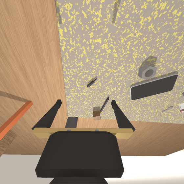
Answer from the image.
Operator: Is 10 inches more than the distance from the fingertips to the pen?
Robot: Yes.
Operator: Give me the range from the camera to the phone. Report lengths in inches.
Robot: 9.9
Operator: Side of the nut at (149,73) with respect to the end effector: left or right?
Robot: right
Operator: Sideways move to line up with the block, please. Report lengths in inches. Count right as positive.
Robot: 1.3
